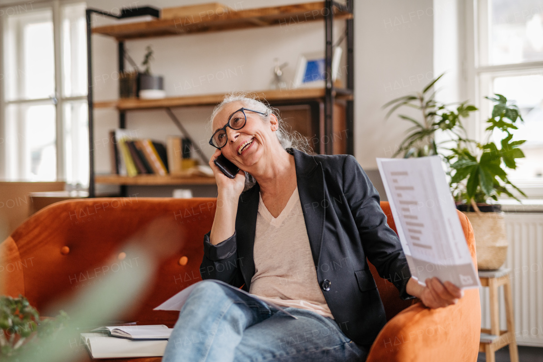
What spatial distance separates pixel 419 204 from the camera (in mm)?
998

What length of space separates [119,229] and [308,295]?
915 mm

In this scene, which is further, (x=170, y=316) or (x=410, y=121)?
(x=410, y=121)

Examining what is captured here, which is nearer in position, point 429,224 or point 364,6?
point 429,224

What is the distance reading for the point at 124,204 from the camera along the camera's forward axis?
6.55ft

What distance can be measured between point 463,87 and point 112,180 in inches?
85.0

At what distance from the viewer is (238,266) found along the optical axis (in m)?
1.56

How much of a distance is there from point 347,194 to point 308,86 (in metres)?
1.39

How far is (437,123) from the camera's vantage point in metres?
2.32

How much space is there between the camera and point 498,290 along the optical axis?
8.38ft

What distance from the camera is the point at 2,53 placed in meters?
4.11

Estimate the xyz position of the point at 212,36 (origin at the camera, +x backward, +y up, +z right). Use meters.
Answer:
(-3.16, 0.91, -0.37)

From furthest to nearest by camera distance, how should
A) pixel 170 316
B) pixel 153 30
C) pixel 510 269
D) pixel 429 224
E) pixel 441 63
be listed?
1. pixel 153 30
2. pixel 441 63
3. pixel 510 269
4. pixel 170 316
5. pixel 429 224

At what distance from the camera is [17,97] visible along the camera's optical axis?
4.16m

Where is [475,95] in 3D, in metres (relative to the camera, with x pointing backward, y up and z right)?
(-2.84, 0.49, 1.17)

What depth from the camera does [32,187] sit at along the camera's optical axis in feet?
9.99

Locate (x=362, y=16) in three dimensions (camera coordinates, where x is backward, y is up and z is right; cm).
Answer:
(-276, 91, 50)

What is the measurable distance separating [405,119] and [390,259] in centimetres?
146

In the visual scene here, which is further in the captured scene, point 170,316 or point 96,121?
point 96,121

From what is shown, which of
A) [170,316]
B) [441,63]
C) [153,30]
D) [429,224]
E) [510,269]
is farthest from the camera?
[153,30]

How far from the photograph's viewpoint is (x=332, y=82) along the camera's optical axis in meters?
2.52

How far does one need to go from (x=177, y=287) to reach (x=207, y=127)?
1463 mm

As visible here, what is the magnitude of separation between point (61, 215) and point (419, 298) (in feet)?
4.80
